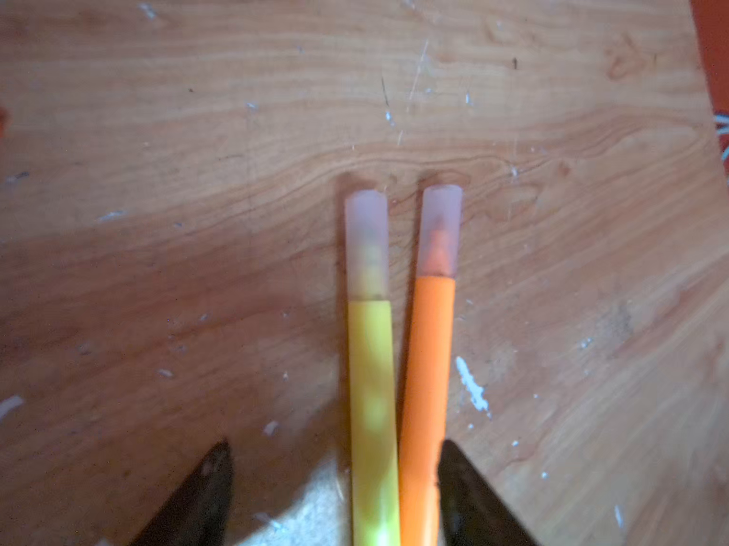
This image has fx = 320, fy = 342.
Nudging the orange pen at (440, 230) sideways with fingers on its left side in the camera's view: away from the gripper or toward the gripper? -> away from the gripper
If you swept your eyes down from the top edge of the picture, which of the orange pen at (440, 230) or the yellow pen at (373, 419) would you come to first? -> the orange pen
